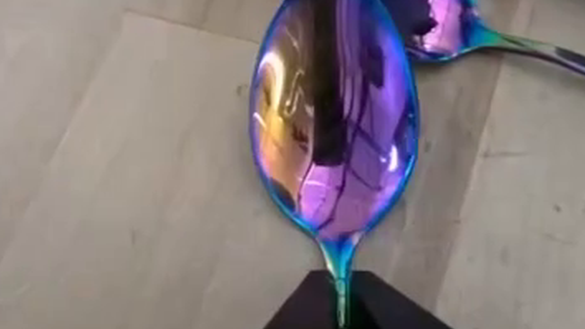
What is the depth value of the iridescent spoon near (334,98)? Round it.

5 inches

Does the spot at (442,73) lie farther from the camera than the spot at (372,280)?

yes

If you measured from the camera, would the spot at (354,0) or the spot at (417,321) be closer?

the spot at (417,321)

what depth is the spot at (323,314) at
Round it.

3 inches

